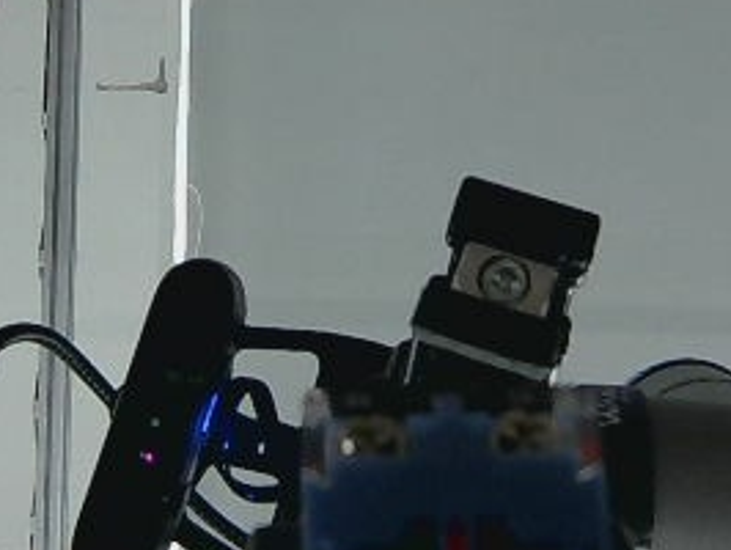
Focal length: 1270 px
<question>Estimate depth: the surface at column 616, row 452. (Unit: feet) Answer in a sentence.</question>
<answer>In this image, the depth of the surface at column 616, row 452 is roughly 1.3 feet.</answer>
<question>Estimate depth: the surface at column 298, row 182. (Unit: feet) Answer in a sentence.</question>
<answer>In this image, the depth of the surface at column 298, row 182 is roughly 7.8 feet.</answer>
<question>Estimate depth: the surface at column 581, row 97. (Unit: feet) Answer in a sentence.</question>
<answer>In this image, the depth of the surface at column 581, row 97 is roughly 7.5 feet.</answer>
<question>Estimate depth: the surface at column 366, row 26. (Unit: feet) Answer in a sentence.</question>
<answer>In this image, the depth of the surface at column 366, row 26 is roughly 7.7 feet.</answer>
